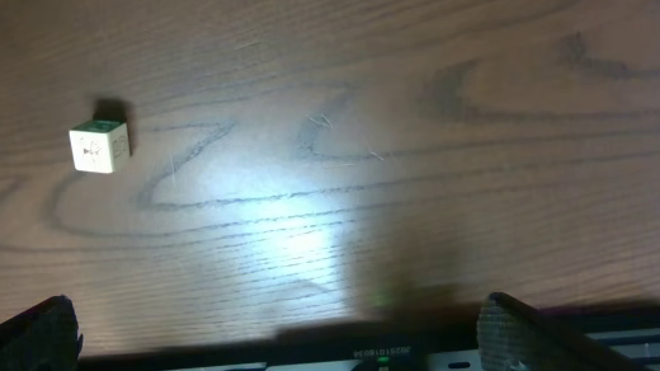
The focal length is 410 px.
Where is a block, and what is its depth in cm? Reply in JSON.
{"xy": [99, 137], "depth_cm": 28.6}
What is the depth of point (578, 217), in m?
0.278
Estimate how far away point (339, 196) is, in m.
0.303
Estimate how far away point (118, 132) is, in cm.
29.9
